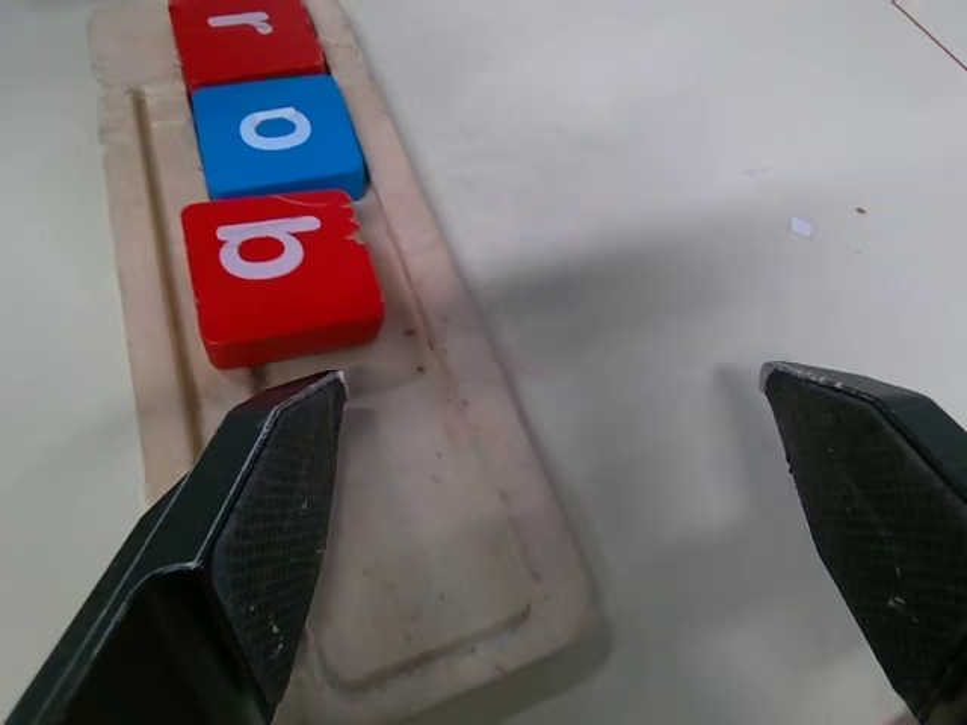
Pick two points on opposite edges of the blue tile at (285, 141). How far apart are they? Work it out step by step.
True size ≈ 3.2 cm
Endpoints: (200, 150), (353, 135)
Apparent size = √((353 − 200)² + (150 − 135)²) = 154 px
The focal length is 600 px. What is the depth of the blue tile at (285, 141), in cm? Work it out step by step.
Depth = focal length × true size ÷ apparent size = 600 × 3.2 ÷ 154 = 12.5 cm
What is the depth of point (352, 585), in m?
0.091
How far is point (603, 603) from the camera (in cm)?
9.4
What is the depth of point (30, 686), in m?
0.050
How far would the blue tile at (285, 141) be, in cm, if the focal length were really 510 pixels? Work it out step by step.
Depth = focal length × true size ÷ apparent size = 510 × 3.2 ÷ 154 = 10.6 cm
